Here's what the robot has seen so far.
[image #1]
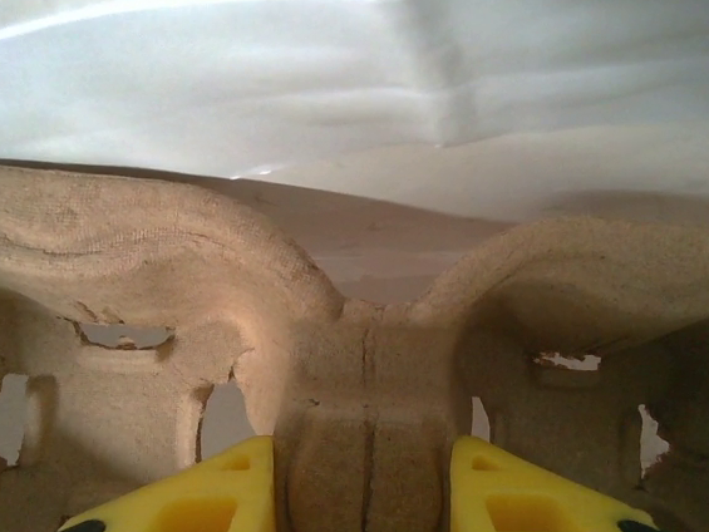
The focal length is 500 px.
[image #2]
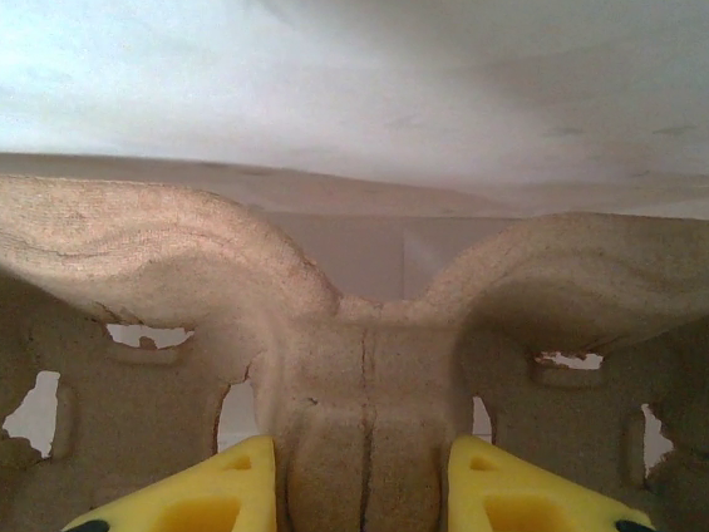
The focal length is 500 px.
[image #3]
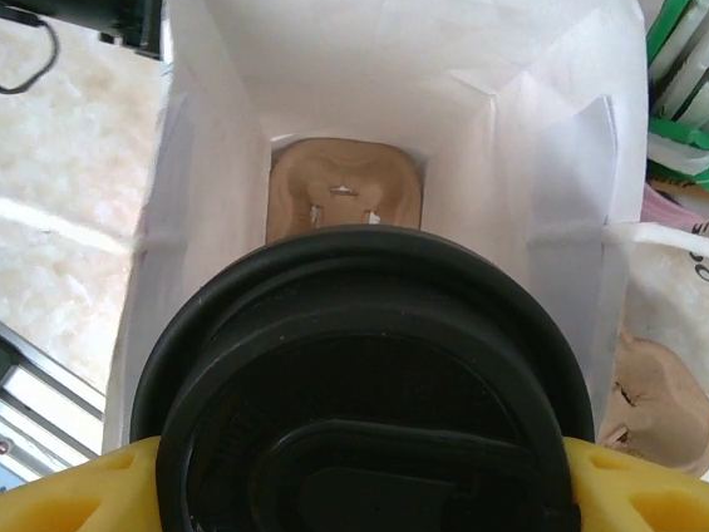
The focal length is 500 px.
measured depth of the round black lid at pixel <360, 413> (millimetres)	79
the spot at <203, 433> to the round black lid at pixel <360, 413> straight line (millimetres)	25
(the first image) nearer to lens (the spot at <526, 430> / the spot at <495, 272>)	spot at <495, 272>
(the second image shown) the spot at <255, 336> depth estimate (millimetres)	111
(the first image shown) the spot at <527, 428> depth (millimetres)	112
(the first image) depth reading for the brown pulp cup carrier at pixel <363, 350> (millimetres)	87
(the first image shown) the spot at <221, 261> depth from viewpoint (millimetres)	90
